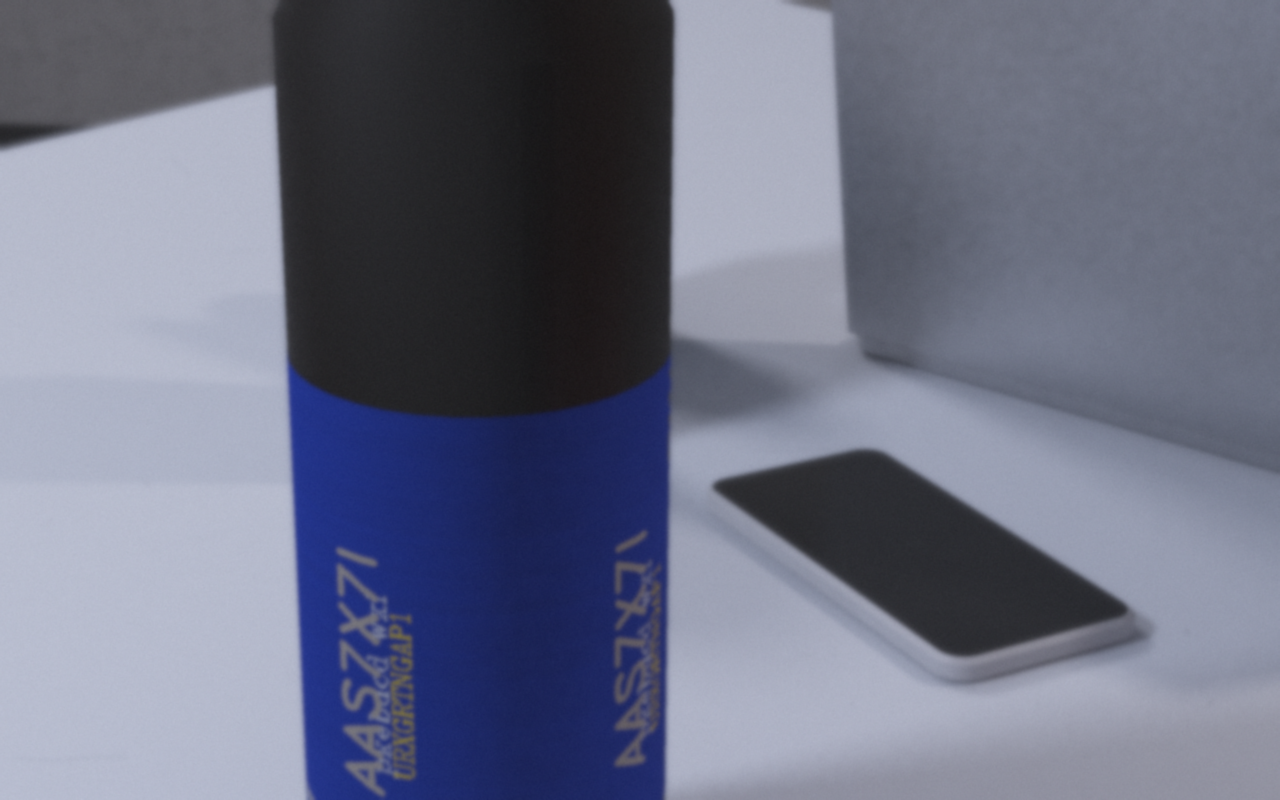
The point at (1052, 778) appears at a camera distance of 742 mm.
Checking the point at (383, 692) against the point at (1051, 260), the one with less depth is the point at (383, 692).
The segment joining the point at (290, 790) and the phone @ (920, 564) has a length of 224 mm.
Of the point at (290, 790) and the point at (1103, 361), nearest the camera position is the point at (290, 790).
Going straight from the point at (458, 286) to the point at (1052, 778) covers 267 mm.
Of the phone @ (920, 564) and the point at (458, 286), the more distant from the viewpoint is the phone @ (920, 564).
